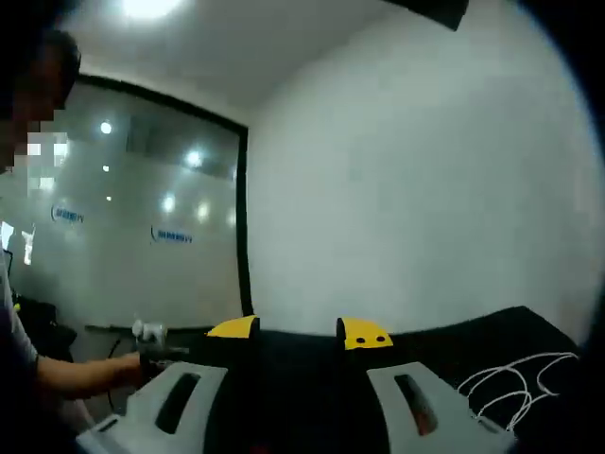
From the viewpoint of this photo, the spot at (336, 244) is 30.3 inches away.
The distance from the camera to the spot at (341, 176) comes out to 31.7 inches.
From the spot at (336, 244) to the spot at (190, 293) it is 32.0 inches.
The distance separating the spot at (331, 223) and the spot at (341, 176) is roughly 8.0 inches.
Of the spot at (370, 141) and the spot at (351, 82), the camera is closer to the spot at (370, 141).
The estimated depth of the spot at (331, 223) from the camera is 31.6 inches.
